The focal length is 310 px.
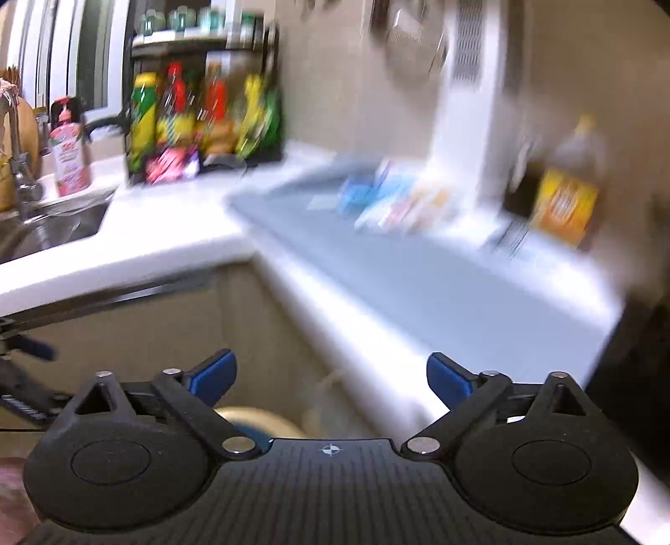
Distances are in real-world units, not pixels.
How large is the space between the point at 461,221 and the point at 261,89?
581 mm

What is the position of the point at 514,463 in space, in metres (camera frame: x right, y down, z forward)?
(0.034, 0.035, 0.045)

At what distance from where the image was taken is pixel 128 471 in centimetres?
4.0

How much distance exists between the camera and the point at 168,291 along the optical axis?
15.52 inches

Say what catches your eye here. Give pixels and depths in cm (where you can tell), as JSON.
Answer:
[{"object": "mat", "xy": [418, 268], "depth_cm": 33.8}, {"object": "pink bottle", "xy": [70, 159]}, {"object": "tap", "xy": [21, 176]}]

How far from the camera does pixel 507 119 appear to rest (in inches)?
21.05

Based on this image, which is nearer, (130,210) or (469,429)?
(469,429)

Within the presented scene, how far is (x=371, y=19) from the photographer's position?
1.411 ft

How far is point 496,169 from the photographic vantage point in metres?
0.588

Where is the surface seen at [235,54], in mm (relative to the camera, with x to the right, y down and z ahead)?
(-291, -671, 733)

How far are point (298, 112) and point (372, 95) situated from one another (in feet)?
0.806

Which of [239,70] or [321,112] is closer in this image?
[321,112]

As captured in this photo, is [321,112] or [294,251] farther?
[321,112]

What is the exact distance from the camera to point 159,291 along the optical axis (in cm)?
38.6

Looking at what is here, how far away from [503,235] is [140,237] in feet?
1.772

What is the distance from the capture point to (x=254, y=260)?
445 millimetres

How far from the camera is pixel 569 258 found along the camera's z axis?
373 millimetres

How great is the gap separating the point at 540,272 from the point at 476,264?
0.312ft
